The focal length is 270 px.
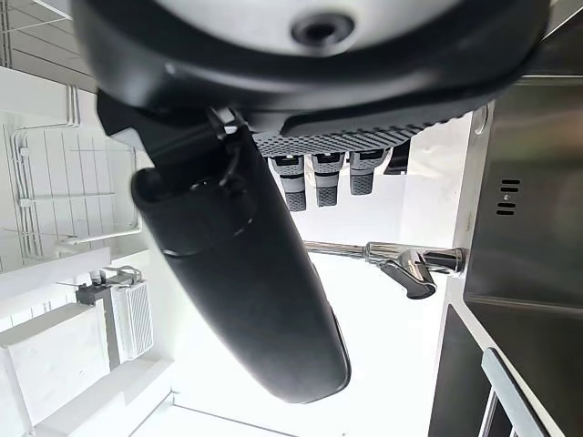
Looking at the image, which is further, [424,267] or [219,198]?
[424,267]

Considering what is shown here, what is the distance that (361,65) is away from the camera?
46 millimetres

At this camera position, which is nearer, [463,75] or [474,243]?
[463,75]

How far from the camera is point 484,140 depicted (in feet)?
1.097

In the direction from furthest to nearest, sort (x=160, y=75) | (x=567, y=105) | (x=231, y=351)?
1. (x=567, y=105)
2. (x=231, y=351)
3. (x=160, y=75)

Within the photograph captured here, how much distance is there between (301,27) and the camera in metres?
0.041

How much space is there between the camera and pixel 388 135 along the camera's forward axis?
0.071 m

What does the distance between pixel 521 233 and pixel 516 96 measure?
6.24 inches

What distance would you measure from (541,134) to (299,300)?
0.388 meters

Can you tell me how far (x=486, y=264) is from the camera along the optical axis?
0.352m

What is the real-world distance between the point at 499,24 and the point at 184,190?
0.193 ft

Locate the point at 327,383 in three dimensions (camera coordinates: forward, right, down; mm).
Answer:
(77, 10, 44)

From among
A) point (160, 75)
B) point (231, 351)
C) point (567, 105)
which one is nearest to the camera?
point (160, 75)

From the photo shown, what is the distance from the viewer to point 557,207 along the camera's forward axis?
0.315 metres

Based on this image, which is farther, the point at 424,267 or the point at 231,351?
the point at 424,267

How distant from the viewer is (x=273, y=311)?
0.210 feet

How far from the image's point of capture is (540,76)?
0.295m

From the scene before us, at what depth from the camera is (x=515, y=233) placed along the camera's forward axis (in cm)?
33.5

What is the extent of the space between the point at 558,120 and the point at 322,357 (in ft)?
1.286

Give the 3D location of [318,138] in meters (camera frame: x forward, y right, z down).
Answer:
(0.083, 0.008, -0.027)

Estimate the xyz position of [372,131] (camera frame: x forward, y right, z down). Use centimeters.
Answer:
(6.7, 2.0, -2.3)

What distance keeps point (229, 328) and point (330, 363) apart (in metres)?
0.030

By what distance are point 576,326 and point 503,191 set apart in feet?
0.611
